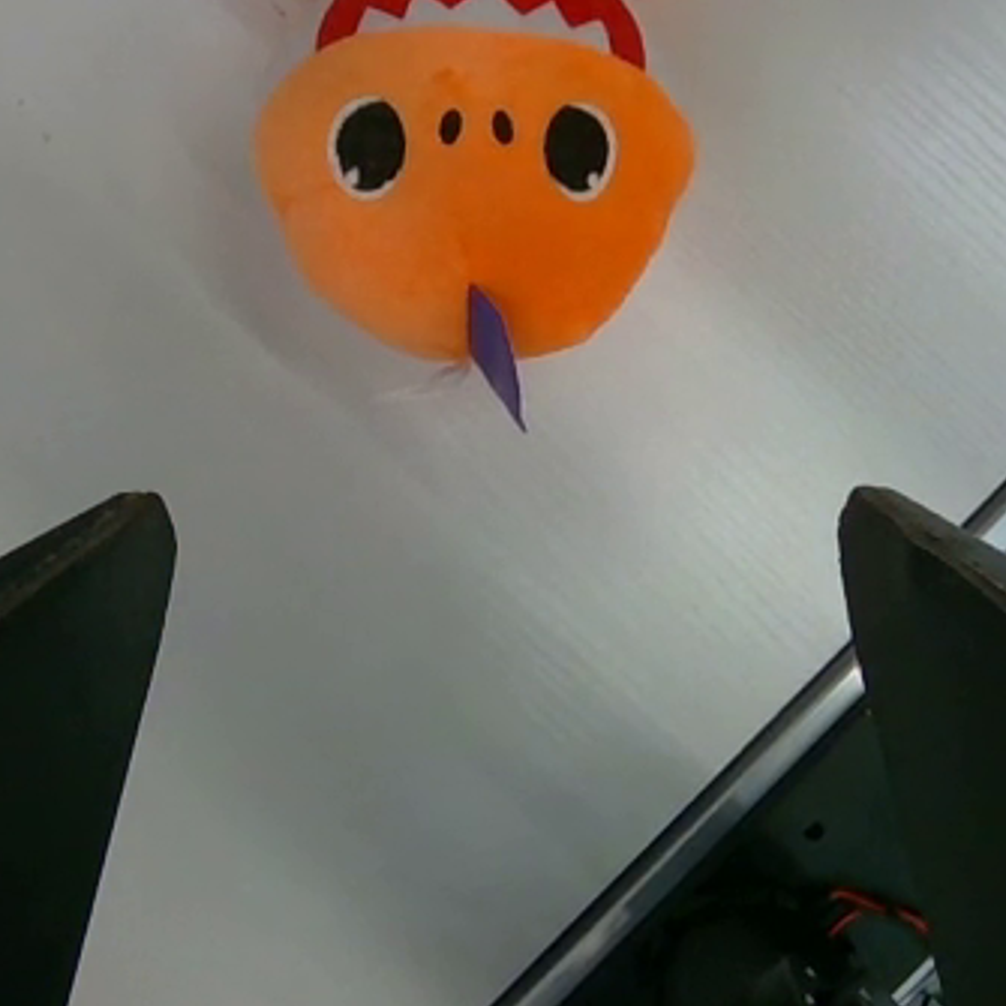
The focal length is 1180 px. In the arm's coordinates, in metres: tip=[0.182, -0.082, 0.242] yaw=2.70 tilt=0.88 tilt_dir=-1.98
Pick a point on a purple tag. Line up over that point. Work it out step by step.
Purple tag: at (493, 355)
Where the gripper would land: (541, 437)
Gap right in the image ≈ -0.010 m
Gap up in the image ≈ 0.025 m
Image right, in the arm's axes = (cos(yaw), sin(yaw)) = (cos(2.70), sin(2.70)) = (-0.904, 0.427)
Image up, in the arm's axes = (-sin(yaw), cos(yaw)) = (-0.427, -0.904)
Move = gap right × image right + gap up × image up = -0.010 × (-0.904, 0.427) + 0.025 × (-0.427, -0.904) = (-0.002, -0.027) m
New position = tip + move = (0.182, -0.082) + (-0.002, -0.027) = (0.180, -0.109) m
Length of the move = √((-0.002)² + (-0.027)²) = 0.027 m
Lined up before moving (within 0.02 m)? 0.027 ≥ 0.02, so no
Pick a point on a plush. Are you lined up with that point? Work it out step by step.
Plush: at (472, 151)
Where the gripper would land: (541, 437)
Gap right in the image ≈ -0.014 m
Gap up in the image ≈ 0.073 m
Image right, in the arm's axes = (cos(yaw), sin(yaw)) = (cos(2.70), sin(2.70)) = (-0.904, 0.427)
Image up, in the arm's axes = (-sin(yaw), cos(yaw)) = (-0.427, -0.904)
Move = gap right × image right + gap up × image up = -0.014 × (-0.904, 0.427) + 0.073 × (-0.427, -0.904) = (-0.019, -0.072) m
New position = tip + move = (0.182, -0.082) + (-0.019, -0.072) = (0.163, -0.154) m
Length of the move = √((-0.019)² + (-0.072)²) = 0.074 m
Lined up (within 0.02 m)? 0.074 ≥ 0.02, so no
